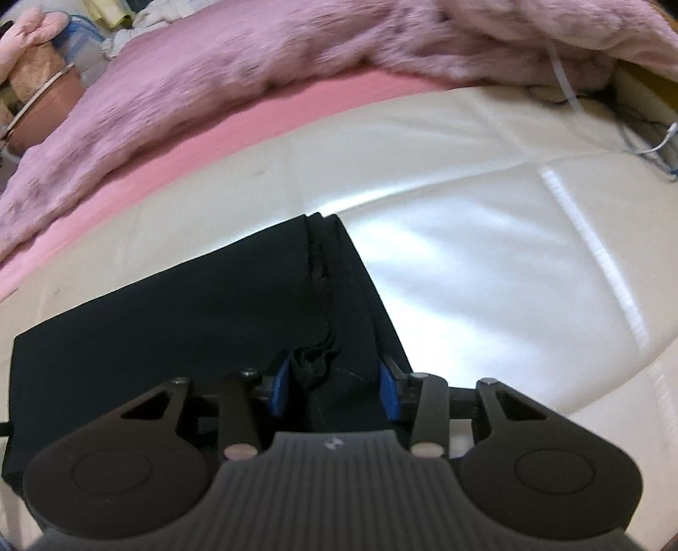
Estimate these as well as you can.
**What depth does the camera see the pink fleece blanket at (296, 54) at? Use inches. A rough figure will do. Reply in plain English.**
Seen from the camera, the pink fleece blanket at (296, 54) lies at a depth of 12 inches.

**What's the distance to point (260, 132) from the camera position? Use inches. A rough figure will do. Reply in plain English.**
In camera coordinates, point (260, 132) has a depth of 12 inches.

**So how far away from us is point (531, 232) in this picture? Use inches. A rough figure will do. Reply in plain English.**
The depth at point (531, 232) is 7 inches.

**In this photo, does point (350, 531) lie less than 3.1 inches from the point the shot was taken from? Return a boolean.**
True

